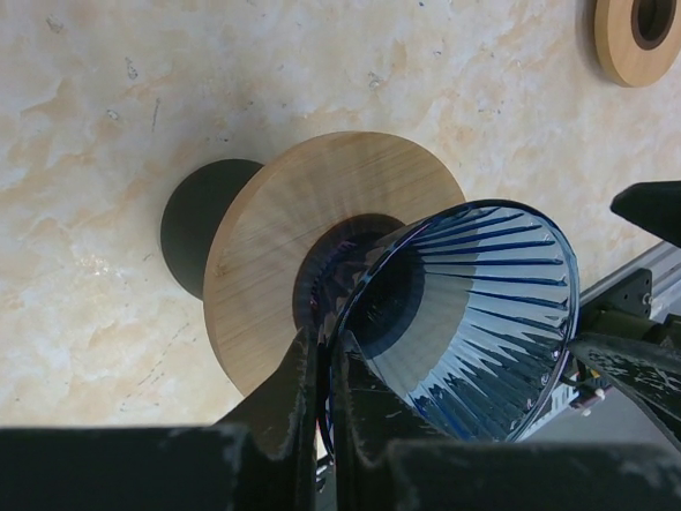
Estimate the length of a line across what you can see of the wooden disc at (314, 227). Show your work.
True size: about 10.0 cm
Edge pixels: (207, 325), (410, 142)
Size in pixels = sqrt((410 - 207)^2 + (325 - 142)^2) = 273 px
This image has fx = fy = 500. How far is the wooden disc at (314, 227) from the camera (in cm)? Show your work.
Distance from the camera = focal length * true size / size in pixels = 500 * 10.0 / 273 = 18.3 cm
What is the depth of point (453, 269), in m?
0.183
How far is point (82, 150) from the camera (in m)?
0.261
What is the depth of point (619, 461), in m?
0.032
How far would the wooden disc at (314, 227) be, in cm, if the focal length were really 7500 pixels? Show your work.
Distance from the camera = focal length * true size / size in pixels = 7500 * 10.0 / 273 = 274.7 cm
